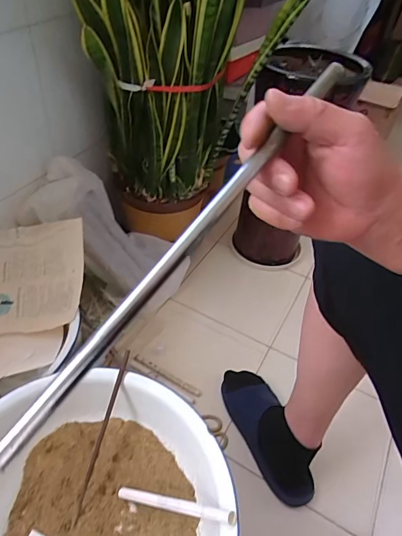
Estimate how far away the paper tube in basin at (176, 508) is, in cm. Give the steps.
Endpoints: (118, 491), (236, 520)
True size ≈ 14.6 cm
Apparent size = √((236 - 118)² + (520 - 491)²) = 122 px
Focal length ≈ 390 px
Distance = focal length · true size / apparent size = 390 · 14.6 / 122 = 46.7 cm
